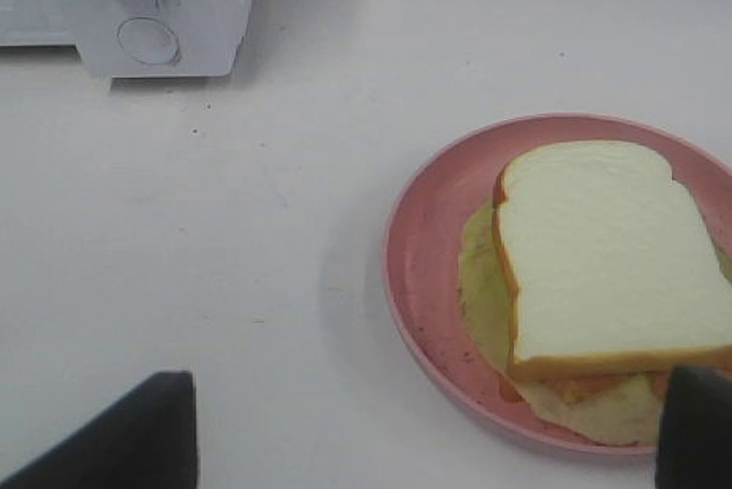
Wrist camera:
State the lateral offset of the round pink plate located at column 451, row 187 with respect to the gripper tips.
Right 2.0 centimeters
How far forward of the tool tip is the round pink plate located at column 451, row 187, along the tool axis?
33.2 centimeters
